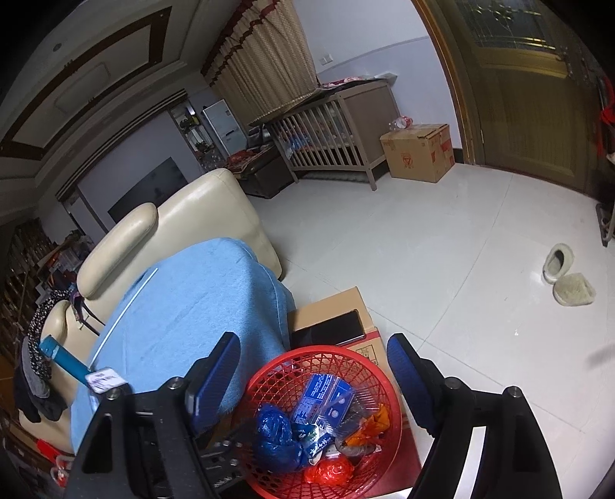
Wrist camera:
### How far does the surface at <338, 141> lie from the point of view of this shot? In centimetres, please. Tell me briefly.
That's 176.5 centimeters.

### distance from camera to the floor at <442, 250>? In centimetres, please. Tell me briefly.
Maybe 110.6 centimeters.

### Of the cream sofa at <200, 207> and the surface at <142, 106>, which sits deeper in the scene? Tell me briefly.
The surface at <142, 106>, I'd say.

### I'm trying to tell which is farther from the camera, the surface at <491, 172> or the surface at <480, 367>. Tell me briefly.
That would be the surface at <491, 172>.

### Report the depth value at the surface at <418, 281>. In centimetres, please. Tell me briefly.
It's about 104.2 centimeters away.

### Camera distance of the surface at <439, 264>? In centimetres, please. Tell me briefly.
Estimated at 105.4 centimeters.

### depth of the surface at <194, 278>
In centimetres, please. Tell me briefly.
Estimated at 59.0 centimeters.

